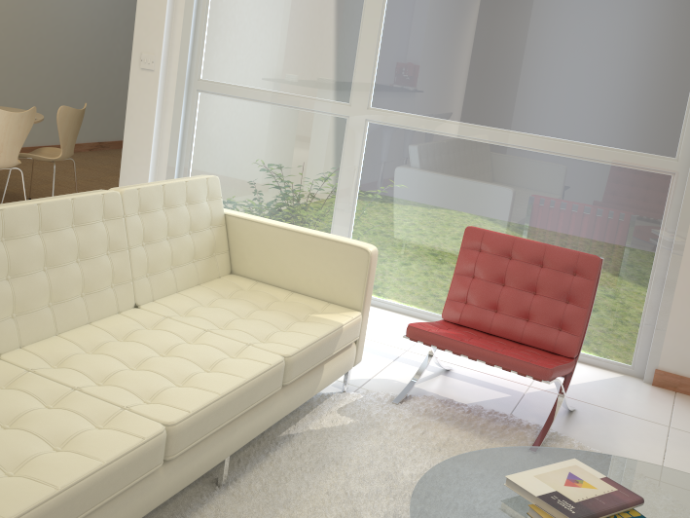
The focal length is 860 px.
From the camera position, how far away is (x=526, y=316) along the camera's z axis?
4327 mm

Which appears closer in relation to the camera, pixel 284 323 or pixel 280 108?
pixel 284 323

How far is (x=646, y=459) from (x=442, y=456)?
101cm

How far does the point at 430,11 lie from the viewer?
523 cm

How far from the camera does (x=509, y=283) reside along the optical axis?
438 centimetres

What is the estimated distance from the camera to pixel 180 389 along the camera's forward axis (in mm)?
2908

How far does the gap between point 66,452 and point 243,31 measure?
12.9ft

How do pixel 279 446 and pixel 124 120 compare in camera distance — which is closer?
pixel 279 446

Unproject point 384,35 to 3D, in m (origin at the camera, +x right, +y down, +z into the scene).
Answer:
(0.25, -1.41, 5.37)

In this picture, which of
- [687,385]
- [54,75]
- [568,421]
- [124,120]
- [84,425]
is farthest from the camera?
[124,120]

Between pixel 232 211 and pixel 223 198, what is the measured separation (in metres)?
1.76

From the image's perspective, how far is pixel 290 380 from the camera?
11.2ft

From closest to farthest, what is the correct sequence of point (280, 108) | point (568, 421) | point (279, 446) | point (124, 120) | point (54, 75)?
1. point (279, 446)
2. point (568, 421)
3. point (280, 108)
4. point (54, 75)
5. point (124, 120)

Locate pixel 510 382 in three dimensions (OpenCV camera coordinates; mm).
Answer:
(882, 654, 4726)

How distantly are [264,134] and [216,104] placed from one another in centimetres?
43

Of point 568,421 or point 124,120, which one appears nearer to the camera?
point 568,421

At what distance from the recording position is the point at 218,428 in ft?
9.62

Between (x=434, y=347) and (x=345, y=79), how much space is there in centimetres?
220

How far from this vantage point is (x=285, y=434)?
369cm

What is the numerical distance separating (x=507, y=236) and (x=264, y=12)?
241cm

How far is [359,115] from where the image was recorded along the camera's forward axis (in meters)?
5.52

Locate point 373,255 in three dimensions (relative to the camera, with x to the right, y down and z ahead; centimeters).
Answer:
(13, -2, 402)

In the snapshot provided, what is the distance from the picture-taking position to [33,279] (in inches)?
121
